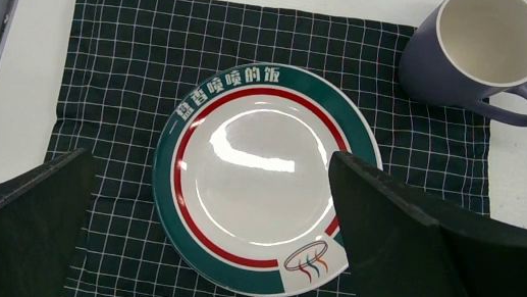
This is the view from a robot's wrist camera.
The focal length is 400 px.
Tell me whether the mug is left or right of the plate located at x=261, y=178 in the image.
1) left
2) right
2
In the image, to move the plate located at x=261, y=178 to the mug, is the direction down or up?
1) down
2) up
2
